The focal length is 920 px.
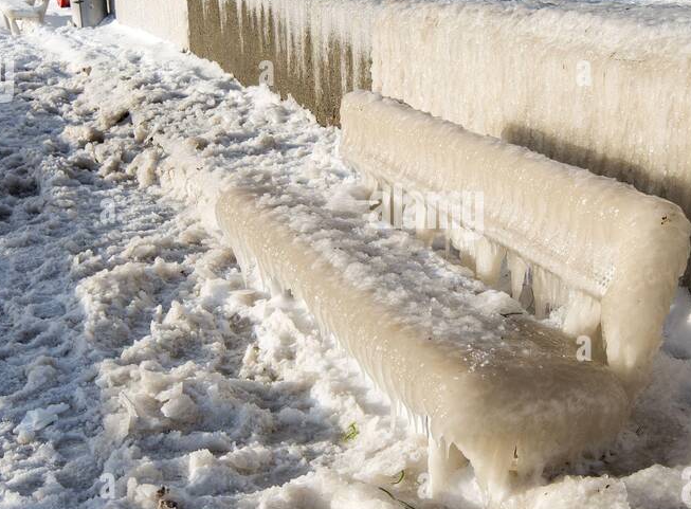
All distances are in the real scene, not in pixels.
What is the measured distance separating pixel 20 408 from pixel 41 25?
14099 millimetres

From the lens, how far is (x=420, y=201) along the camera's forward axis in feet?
16.1

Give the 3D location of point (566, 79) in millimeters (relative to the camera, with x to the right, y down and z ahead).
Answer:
(1140, -900, 4690)

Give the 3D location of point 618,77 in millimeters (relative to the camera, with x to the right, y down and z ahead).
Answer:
(1290, -836, 4280)

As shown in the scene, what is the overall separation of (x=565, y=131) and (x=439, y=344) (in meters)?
1.93

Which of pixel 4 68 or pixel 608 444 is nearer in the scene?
pixel 608 444

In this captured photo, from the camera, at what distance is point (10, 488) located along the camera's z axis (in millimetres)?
3403

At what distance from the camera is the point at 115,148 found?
8064mm

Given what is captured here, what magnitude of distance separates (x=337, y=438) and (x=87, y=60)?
958cm

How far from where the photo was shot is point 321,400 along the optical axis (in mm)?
3918

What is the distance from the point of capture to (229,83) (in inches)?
384

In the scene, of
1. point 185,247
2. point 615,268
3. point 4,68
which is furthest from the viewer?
point 4,68

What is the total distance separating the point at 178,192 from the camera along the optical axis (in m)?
6.92

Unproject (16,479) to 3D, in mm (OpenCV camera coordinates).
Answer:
(-1179, 813, 3443)

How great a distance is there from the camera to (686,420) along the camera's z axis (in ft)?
10.6

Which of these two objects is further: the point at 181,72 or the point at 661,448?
the point at 181,72

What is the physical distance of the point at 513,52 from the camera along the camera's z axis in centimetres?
518

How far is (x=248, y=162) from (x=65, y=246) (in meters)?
1.69

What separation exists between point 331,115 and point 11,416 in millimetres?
4290

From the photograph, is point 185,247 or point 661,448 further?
point 185,247

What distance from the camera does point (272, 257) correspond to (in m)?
4.75

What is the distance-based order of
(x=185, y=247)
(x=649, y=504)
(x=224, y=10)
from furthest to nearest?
1. (x=224, y=10)
2. (x=185, y=247)
3. (x=649, y=504)

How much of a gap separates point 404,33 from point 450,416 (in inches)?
157
